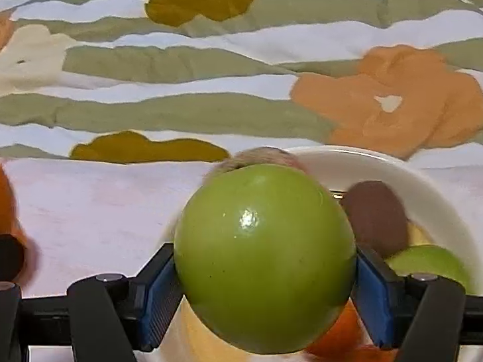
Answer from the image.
Query: Is a small rightward camera yaw a good way to centre the bowl at [387, 169]?
A) yes
B) no
Result: A
Query: Which side of the frame should the arm head for if it wants to avoid the bowl at [387, 169]: right or left?
A) left
B) right
Result: A
